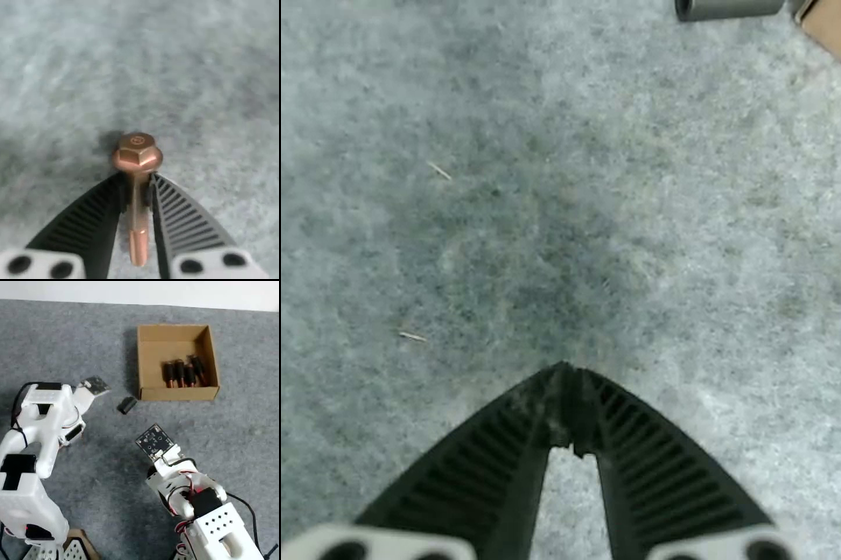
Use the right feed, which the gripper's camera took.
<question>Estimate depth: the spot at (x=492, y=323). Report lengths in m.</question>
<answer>The camera is 0.151 metres from the spot at (x=492, y=323).</answer>
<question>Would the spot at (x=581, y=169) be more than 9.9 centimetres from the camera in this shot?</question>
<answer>yes</answer>
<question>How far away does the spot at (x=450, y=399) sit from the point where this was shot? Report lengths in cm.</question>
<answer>I'd estimate 14.7 centimetres.</answer>
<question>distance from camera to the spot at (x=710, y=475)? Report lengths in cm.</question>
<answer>9.0 centimetres, roughly.</answer>
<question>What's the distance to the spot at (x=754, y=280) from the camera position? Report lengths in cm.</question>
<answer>Maybe 16.1 centimetres.</answer>
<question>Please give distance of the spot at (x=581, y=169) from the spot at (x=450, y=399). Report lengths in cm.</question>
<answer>Looks like 7.9 centimetres.</answer>
